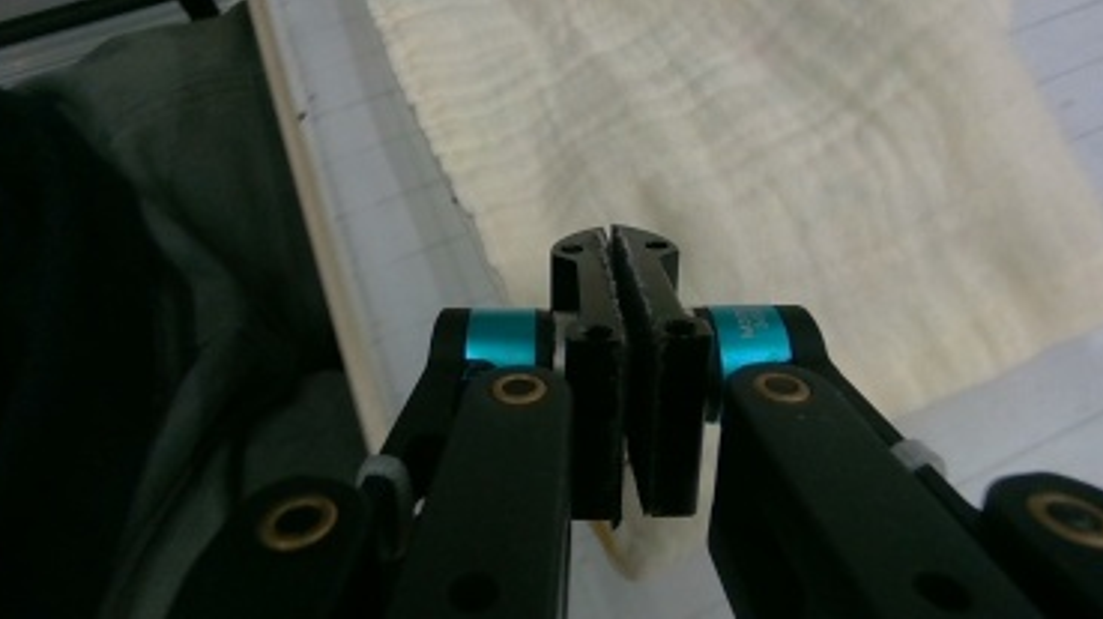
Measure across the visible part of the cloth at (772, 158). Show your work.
Actual size ≈ 16.5 cm
Edges: (440, 158), (1071, 158)
Apparent size = 1071 - 440 = 631 px
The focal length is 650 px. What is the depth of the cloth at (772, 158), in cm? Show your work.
Distance from the camera = focal length × actual size / apparent size = 650 × 16.5 / 631 = 17.0 cm
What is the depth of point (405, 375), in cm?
14.7
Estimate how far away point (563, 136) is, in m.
0.18
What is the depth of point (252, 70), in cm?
31.9
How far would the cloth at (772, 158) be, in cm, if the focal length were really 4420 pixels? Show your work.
Distance from the camera = focal length × actual size / apparent size = 4420 × 16.5 / 631 = 115.6 cm
